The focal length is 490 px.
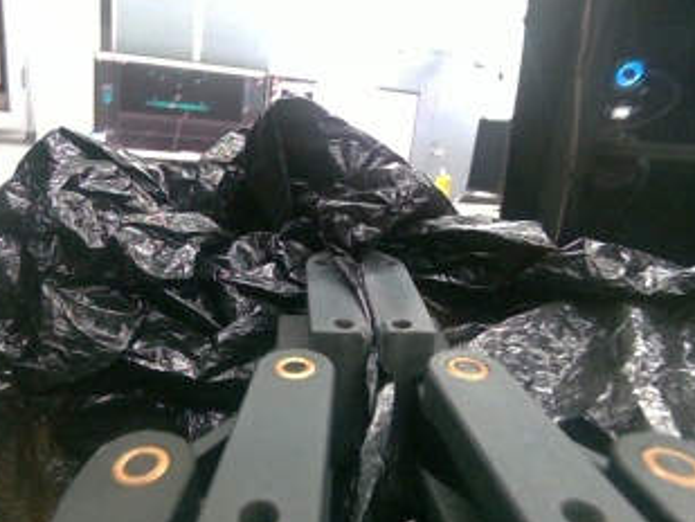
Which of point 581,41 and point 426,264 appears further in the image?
point 581,41

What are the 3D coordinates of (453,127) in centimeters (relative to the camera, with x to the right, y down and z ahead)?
(48.1, -62.0, 231.7)

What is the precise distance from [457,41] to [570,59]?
0.912m

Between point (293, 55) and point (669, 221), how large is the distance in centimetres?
149.5

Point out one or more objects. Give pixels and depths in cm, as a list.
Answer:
- lit monitor (181, 102): 167.8 cm

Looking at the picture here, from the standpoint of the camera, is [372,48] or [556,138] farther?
[372,48]

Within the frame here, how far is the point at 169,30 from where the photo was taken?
1.931 m

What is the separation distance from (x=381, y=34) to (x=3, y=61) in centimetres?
147.6

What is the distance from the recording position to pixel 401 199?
0.124m

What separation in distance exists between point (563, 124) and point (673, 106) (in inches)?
10.32

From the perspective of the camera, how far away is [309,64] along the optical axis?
2094 mm

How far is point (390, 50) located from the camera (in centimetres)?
213.2

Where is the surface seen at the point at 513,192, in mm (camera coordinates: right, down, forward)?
(497, -207, 1529)

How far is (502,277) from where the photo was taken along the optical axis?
0.128 metres

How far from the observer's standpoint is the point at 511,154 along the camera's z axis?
1488mm

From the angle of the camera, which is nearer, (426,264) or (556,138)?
(426,264)

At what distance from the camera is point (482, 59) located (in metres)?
2.308

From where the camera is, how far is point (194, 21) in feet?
6.423
